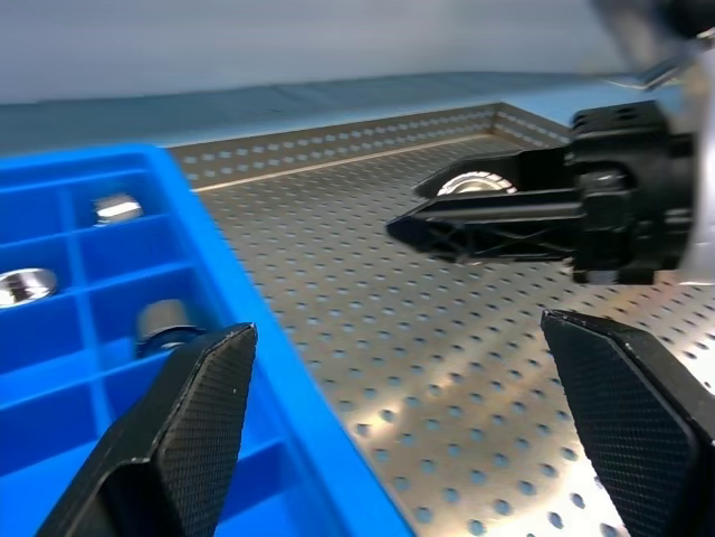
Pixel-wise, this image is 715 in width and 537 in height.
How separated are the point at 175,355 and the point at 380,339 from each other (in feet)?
0.77

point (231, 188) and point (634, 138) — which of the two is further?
point (231, 188)

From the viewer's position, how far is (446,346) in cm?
30.7

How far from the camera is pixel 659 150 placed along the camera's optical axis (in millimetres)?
140

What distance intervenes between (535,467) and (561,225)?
0.15 metres

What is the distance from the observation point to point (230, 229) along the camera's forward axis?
0.40 meters

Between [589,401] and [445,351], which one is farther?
[445,351]

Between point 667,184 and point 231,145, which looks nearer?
point 667,184

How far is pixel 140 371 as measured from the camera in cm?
17.4

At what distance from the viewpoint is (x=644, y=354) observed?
74 mm

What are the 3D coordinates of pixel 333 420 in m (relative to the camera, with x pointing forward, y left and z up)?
(0.147, 0.009, -0.049)

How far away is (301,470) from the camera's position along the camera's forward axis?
0.15 m

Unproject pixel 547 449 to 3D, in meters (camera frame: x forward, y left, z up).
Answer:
(0.247, -0.106, -0.098)

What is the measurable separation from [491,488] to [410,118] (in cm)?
46.8

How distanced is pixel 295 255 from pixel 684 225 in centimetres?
29.4

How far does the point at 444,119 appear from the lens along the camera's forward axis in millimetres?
605

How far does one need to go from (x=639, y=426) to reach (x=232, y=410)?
0.07m

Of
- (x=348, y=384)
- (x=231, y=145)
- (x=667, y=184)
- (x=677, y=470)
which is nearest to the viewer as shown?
(x=677, y=470)

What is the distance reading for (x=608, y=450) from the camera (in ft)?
0.26

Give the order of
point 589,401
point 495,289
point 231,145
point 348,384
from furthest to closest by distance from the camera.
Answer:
point 231,145, point 495,289, point 348,384, point 589,401

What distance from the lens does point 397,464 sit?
233 mm

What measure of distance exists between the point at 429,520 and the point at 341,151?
1.412 feet

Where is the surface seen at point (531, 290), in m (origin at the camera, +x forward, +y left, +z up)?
(0.365, -0.142, -0.013)
